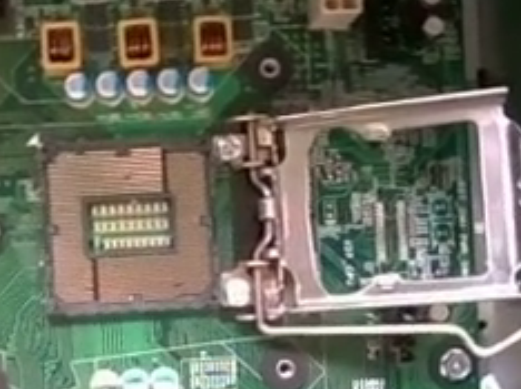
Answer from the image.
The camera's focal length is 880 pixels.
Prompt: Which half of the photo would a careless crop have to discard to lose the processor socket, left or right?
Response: left

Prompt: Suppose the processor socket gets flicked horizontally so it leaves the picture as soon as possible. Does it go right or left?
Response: left

